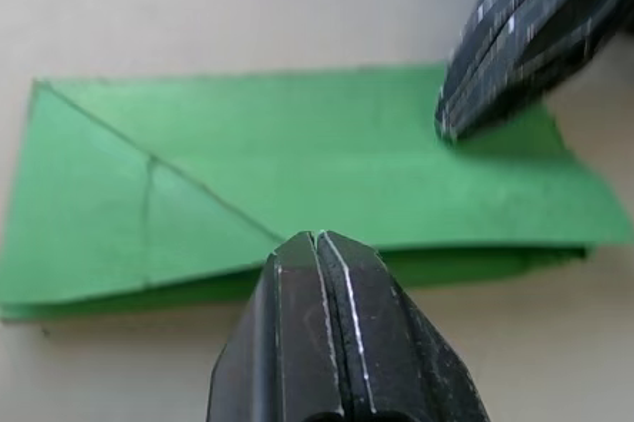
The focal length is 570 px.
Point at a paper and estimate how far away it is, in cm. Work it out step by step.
Pixel: (160, 188)
Edges: (12, 202), (570, 155)
Size in pixels = sqrt((570 - 12)^2 + (202 - 155)^2) = 560 px
Physical size ≈ 12.9 cm
Distance from the camera = focal length * physical size / size in pixels = 570 * 12.9 / 560 = 13.1 cm
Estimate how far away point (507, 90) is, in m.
0.13
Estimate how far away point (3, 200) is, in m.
0.12
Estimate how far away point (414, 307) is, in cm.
7.2
